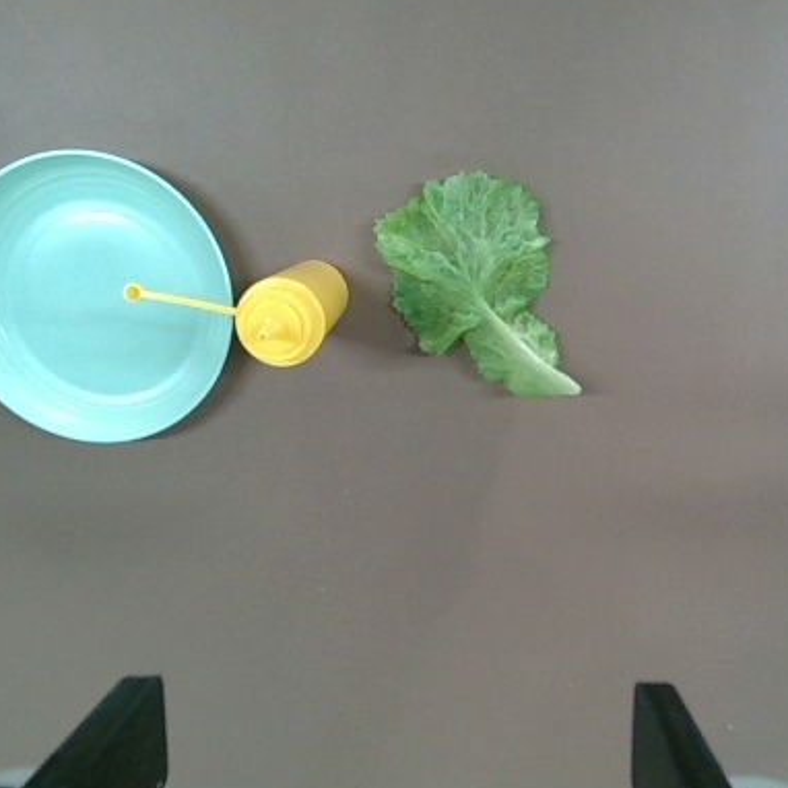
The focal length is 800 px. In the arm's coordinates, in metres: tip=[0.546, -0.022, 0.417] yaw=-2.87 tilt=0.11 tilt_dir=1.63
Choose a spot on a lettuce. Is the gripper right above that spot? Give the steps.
Lettuce: pixel (461, 246)
Going straight down, the gripper lands at: (450, 365)
Gap right in the image ≈ 0.009 m
Gap up in the image ≈ 0.084 m
Image right, in the arm's axes = (cos(yaw), sin(yaw)) = (cos(-2.87), sin(-2.87)) = (-0.963, -0.268)
Image up, in the arm's axes = (-sin(yaw), cos(yaw)) = (0.268, -0.963)
Move = gap right * image right + gap up * image up = 0.009 * (-0.963, -0.268) + 0.084 * (0.268, -0.963) = (0.014, -0.083) m
Target = tip + move = (0.546, -0.022) + (0.014, -0.083) = (0.560, -0.105) m
Distance to move = sqrt(0.014^2 + (-0.083)^2) = 0.084 m
Lined up (within 0.02 m)? 0.084 >= 0.02, so no
